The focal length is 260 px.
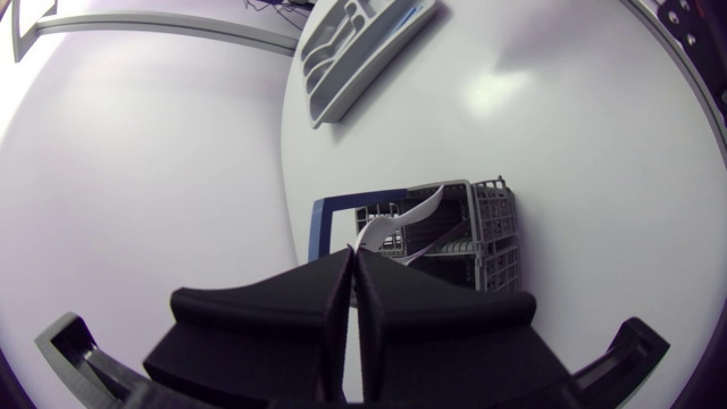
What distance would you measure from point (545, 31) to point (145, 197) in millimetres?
917

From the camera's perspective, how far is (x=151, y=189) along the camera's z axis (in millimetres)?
574

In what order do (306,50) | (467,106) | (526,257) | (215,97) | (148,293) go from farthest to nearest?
1. (215,97)
2. (306,50)
3. (148,293)
4. (467,106)
5. (526,257)

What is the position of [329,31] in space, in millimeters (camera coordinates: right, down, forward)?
(-60, -406, 591)

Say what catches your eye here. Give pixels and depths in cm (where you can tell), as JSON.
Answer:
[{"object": "white utensil", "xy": [399, 222]}, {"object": "basket", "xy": [496, 233], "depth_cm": 19.4}]

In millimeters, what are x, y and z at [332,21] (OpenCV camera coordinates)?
(-53, -422, 565)

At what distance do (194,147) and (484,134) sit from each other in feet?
2.613

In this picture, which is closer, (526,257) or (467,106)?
(526,257)

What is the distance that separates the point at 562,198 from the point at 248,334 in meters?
0.292

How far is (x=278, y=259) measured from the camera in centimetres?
70.7

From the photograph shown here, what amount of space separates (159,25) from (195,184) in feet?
1.866

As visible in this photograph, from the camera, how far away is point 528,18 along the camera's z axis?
0.718ft

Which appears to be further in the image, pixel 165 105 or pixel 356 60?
pixel 165 105

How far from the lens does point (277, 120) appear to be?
95.1cm

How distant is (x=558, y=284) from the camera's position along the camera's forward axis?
196 millimetres

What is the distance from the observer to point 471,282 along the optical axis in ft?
0.902

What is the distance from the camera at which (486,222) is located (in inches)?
7.39

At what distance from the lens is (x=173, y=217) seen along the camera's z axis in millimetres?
583
